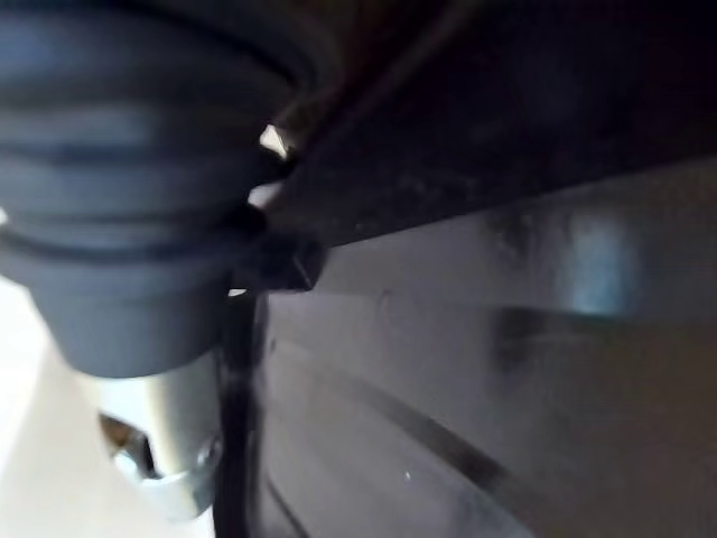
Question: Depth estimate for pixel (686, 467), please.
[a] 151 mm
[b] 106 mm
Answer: b

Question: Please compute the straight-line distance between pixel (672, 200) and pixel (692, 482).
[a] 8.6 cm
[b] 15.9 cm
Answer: a

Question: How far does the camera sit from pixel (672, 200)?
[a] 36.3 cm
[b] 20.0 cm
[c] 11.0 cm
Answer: c

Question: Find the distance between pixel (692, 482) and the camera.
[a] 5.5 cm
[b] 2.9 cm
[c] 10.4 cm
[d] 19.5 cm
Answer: c

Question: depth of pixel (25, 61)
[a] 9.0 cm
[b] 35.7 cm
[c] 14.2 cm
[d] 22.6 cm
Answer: a

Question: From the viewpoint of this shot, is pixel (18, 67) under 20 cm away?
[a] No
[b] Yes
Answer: b

